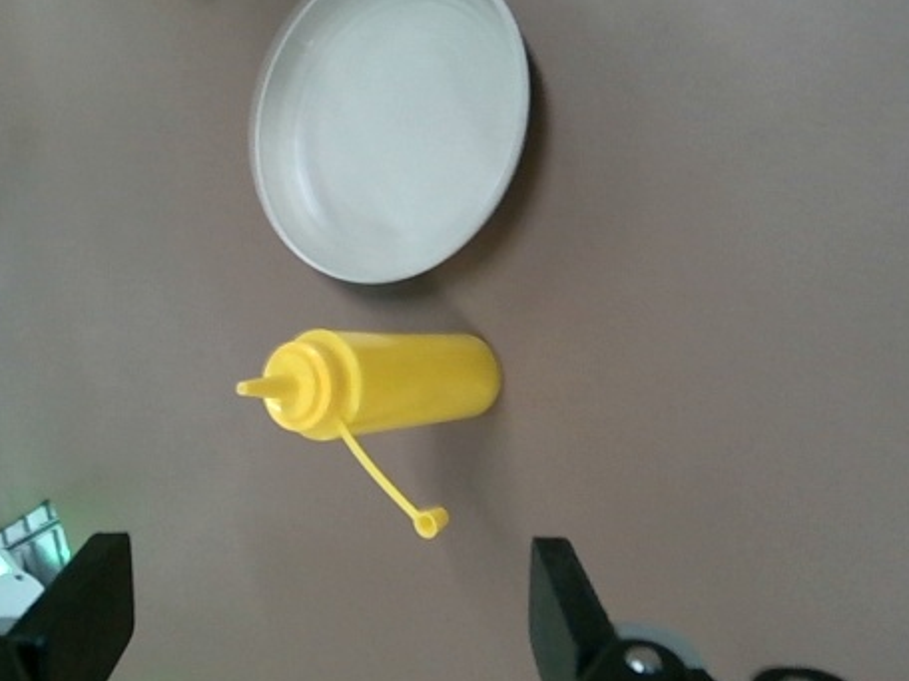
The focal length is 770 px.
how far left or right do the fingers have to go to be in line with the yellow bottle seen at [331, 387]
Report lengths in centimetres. Roughly 1.0 centimetres left.
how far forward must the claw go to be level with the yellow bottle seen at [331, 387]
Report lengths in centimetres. The yellow bottle seen at [331, 387] is 14.7 centimetres ahead.
